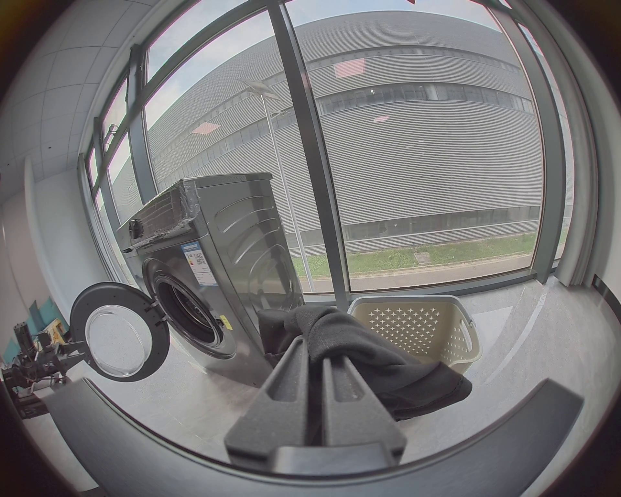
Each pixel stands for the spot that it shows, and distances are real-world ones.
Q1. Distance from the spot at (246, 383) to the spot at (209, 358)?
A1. The distance is about 20.5 centimetres.

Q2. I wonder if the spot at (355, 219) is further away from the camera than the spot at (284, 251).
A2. yes

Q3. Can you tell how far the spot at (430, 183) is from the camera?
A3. About 68.8 centimetres.

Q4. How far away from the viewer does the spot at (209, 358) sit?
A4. Roughly 60.0 centimetres.

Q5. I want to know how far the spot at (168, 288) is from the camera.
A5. Looks like 54.2 centimetres.

